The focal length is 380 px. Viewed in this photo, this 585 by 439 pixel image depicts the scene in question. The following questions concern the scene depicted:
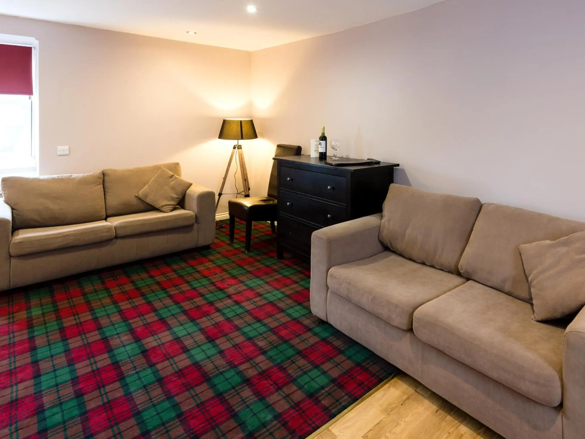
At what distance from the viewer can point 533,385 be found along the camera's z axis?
157 centimetres

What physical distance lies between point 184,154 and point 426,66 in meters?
3.15

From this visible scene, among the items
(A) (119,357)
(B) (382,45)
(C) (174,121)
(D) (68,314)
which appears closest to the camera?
(A) (119,357)

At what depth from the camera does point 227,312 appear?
298 centimetres

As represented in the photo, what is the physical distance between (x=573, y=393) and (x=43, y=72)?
4852mm

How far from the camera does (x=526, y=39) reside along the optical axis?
2571 millimetres

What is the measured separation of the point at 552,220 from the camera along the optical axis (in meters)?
2.24

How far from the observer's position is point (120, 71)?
436 cm

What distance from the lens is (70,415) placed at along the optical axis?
6.43 ft

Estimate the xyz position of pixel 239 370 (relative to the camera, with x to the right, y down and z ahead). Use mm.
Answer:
(-322, 912, 2305)

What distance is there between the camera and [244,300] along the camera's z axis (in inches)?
125

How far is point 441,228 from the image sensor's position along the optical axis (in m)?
2.66

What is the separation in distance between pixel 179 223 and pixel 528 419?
335 centimetres

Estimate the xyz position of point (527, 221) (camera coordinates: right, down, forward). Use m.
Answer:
(1.43, 0.01, 2.31)

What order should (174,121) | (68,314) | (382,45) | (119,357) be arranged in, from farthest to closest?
(174,121) → (382,45) → (68,314) → (119,357)

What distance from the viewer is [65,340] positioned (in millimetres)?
2613

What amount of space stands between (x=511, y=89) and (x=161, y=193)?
11.1ft

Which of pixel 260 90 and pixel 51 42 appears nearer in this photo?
pixel 51 42

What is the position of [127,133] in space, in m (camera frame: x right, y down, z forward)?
(-1.94, -1.01, 4.52)

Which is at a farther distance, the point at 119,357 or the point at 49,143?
the point at 49,143

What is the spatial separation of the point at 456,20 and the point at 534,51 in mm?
675

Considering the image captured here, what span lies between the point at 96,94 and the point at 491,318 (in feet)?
14.3

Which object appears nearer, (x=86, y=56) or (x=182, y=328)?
(x=182, y=328)
